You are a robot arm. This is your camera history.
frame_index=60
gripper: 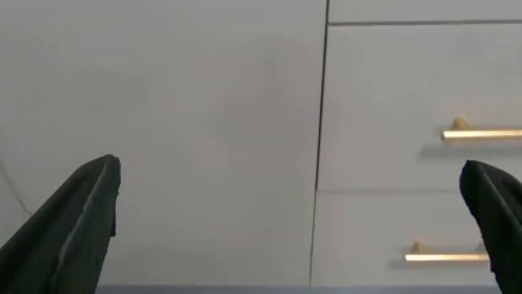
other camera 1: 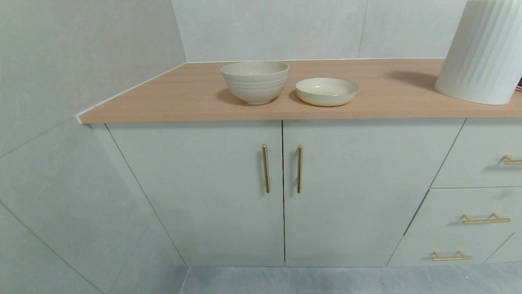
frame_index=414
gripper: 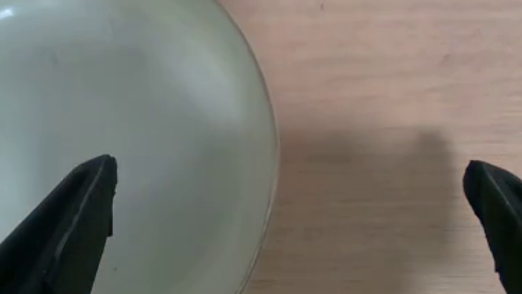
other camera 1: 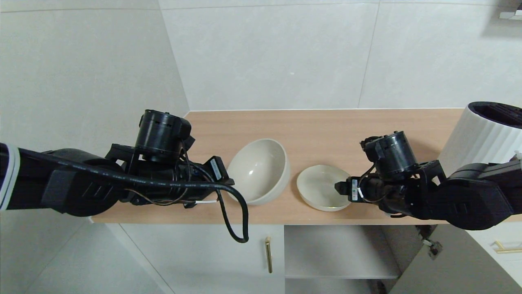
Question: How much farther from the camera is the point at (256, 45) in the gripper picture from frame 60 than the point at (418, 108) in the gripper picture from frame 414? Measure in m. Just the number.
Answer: 0.272

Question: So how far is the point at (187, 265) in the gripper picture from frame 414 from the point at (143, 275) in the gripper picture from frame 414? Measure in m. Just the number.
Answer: 0.015

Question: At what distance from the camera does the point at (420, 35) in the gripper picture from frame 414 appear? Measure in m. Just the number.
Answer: 0.141

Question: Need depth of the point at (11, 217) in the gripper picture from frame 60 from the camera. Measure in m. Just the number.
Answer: 0.578

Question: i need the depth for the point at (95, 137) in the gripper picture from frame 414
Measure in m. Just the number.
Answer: 0.159

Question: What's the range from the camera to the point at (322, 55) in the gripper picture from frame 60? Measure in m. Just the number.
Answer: 0.416

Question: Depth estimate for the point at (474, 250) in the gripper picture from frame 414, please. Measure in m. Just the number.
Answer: 0.134

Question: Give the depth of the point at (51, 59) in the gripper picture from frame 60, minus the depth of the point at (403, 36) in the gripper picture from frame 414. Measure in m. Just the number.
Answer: 0.287

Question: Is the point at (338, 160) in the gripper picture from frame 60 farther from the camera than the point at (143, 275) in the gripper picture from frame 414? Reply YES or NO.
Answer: YES.

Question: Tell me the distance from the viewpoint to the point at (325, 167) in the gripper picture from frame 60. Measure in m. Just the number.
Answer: 0.501

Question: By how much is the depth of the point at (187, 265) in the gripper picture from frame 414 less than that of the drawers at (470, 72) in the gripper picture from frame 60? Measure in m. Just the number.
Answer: 0.278

